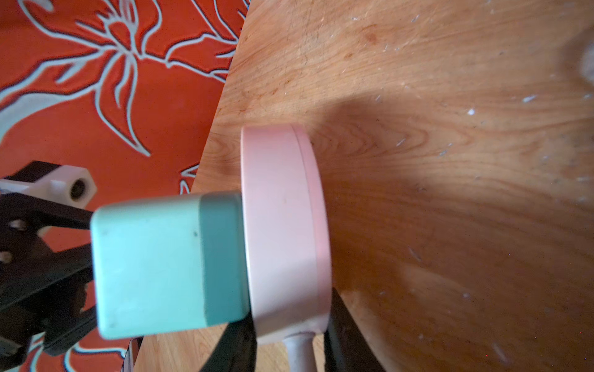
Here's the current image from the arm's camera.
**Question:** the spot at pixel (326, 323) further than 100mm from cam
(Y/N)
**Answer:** N

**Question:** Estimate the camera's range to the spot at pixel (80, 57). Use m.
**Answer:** approx. 0.306m

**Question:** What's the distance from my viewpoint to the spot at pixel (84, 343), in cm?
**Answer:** approx. 35.2cm

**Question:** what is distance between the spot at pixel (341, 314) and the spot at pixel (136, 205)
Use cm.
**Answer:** approx. 8.4cm

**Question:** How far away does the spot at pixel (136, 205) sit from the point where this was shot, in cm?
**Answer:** approx. 7.5cm

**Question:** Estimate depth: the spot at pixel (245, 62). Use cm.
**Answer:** approx. 33.9cm

